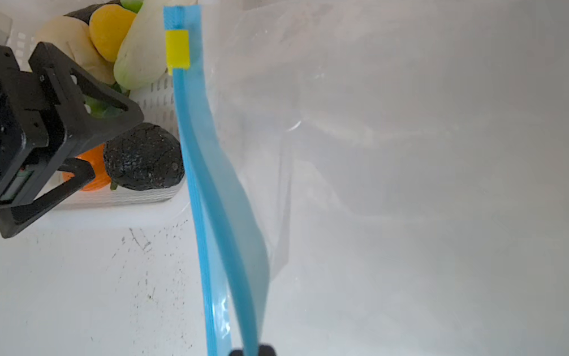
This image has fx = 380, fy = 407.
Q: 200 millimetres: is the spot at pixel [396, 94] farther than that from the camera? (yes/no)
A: Yes.
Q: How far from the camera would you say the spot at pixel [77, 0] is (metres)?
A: Somewhere near 0.384 metres.
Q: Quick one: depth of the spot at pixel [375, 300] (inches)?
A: It's roughly 10.7 inches from the lens.
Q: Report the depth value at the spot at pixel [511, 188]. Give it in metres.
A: 0.244 metres or so.
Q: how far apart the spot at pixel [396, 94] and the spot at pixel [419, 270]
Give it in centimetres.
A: Close to 11.4 centimetres.
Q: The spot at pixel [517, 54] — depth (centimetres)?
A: The depth is 24.9 centimetres.
